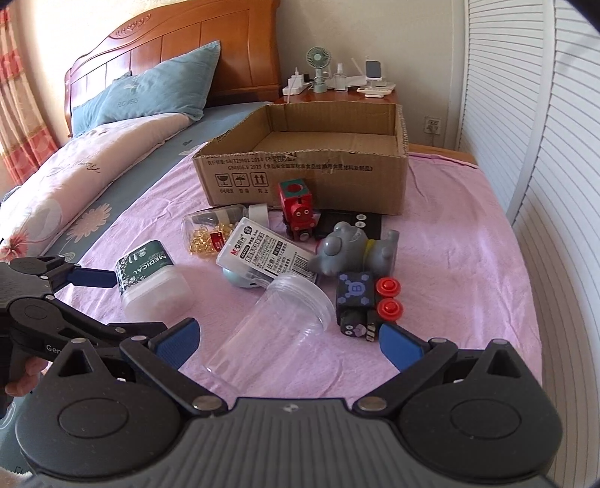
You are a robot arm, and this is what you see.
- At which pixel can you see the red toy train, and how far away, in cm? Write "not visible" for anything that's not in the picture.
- 296,210, 27.0 centimetres
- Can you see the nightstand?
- Yes
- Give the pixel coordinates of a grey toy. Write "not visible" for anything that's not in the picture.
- 353,250
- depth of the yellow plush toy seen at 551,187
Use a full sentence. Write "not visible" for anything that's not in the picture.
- not visible
